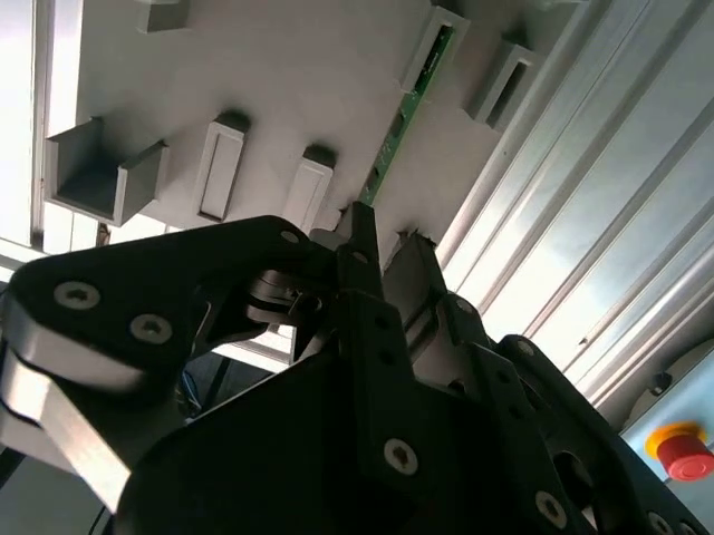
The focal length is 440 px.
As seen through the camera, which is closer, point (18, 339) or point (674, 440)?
point (18, 339)

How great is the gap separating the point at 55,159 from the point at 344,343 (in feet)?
0.62

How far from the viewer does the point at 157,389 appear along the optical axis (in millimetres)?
69

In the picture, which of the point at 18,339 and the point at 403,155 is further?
the point at 403,155

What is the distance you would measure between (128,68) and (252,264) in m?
0.17

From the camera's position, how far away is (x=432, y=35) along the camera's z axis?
0.18 metres

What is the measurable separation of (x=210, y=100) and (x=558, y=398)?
0.20m

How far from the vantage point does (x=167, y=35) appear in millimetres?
206

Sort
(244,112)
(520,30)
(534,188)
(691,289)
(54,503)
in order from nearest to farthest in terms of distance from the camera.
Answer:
(520,30)
(244,112)
(534,188)
(691,289)
(54,503)

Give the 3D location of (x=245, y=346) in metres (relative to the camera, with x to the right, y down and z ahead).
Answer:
(-0.078, 0.059, 0.317)

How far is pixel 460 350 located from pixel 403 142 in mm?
148

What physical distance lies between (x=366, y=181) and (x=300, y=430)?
7.13 inches

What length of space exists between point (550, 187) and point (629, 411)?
0.661 ft

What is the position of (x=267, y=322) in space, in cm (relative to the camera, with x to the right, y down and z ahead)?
(-2.2, 1.5, 11.1)

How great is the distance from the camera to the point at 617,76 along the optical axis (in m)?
0.21

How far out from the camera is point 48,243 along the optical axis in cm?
28.0

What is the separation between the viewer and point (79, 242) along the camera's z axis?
279 mm

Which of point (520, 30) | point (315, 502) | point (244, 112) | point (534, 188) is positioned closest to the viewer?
point (315, 502)

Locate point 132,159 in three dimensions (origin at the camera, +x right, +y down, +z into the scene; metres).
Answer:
(-0.107, -0.050, 0.210)

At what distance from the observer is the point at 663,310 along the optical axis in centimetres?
28.0

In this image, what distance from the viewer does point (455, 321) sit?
0.12 meters

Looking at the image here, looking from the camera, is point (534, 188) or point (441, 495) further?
point (534, 188)

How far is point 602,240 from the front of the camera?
0.841 ft
